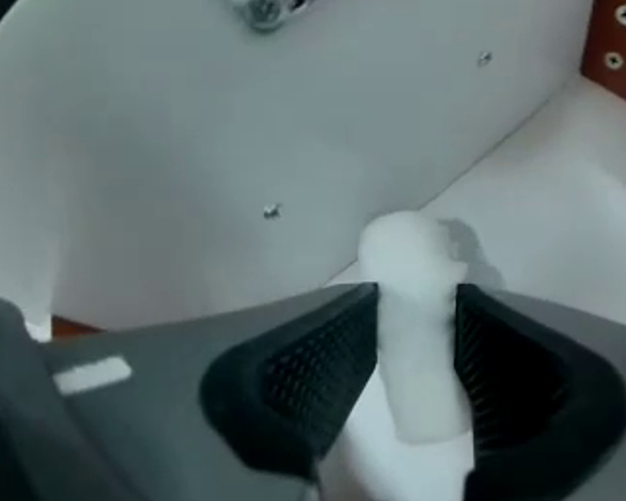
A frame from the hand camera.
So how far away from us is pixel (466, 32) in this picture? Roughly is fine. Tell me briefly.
63 millimeters.
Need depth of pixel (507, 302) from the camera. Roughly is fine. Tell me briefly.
I'd say 77 millimeters.
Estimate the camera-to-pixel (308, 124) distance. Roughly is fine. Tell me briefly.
Estimated at 74 millimeters.
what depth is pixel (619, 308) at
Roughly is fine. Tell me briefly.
It's roughly 85 millimeters from the lens.
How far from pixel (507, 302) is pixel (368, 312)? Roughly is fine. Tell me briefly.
Just about 48 millimeters.
